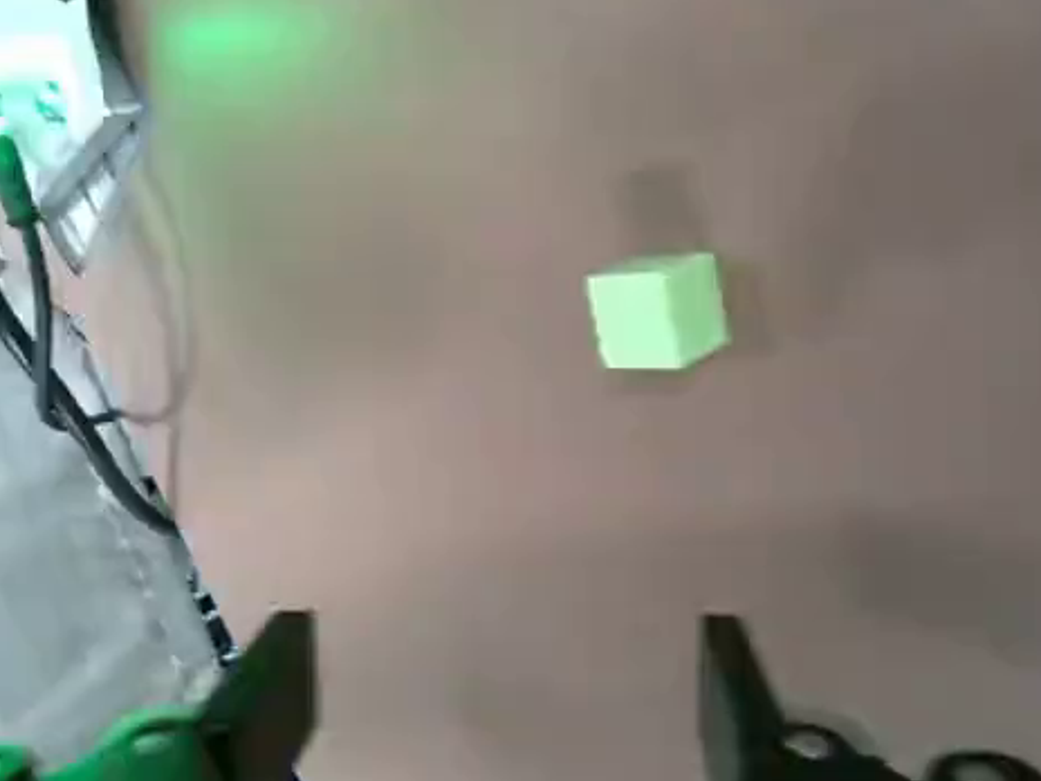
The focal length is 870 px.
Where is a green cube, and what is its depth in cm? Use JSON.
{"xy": [658, 310], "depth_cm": 17.4}
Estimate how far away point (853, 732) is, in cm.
19.8
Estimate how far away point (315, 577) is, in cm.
36.9
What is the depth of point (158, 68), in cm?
31.9
